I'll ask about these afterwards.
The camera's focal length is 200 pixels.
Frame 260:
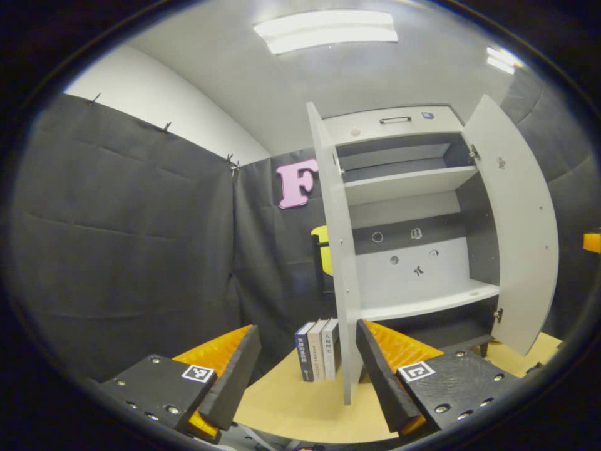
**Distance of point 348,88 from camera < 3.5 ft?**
nope

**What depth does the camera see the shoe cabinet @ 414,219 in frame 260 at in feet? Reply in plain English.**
The distance between the lens and the shoe cabinet @ 414,219 in frame 260 is 2.3 ft.

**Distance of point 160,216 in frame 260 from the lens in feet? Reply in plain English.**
Along the camera's viewing axis, point 160,216 in frame 260 is 2.7 ft out.

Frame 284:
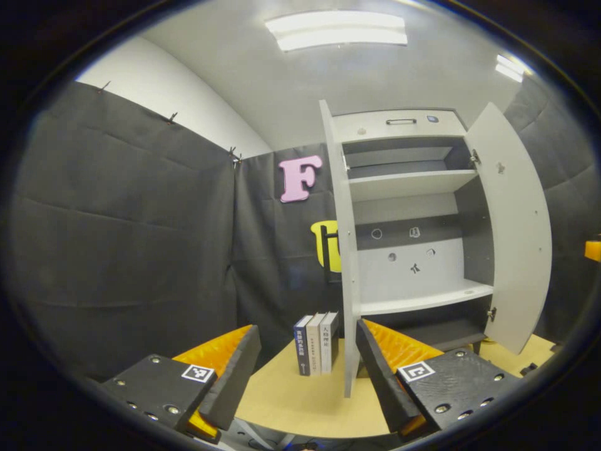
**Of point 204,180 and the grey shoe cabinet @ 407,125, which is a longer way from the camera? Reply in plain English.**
Measured from the camera, the farther of point 204,180 and the grey shoe cabinet @ 407,125 is point 204,180.

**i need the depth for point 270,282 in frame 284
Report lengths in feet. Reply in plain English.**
Looking through the camera, point 270,282 in frame 284 is about 3.9 ft away.

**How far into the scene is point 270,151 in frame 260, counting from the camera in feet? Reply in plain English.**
Judging by eye, point 270,151 in frame 260 is 9.2 ft from the camera.

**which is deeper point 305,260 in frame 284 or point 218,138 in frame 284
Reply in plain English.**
Of point 305,260 in frame 284 and point 218,138 in frame 284, the one sitting further away is point 218,138 in frame 284.

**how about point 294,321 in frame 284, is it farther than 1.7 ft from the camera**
yep

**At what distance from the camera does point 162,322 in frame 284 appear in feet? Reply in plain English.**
Point 162,322 in frame 284 sits 2.3 ft from the camera.

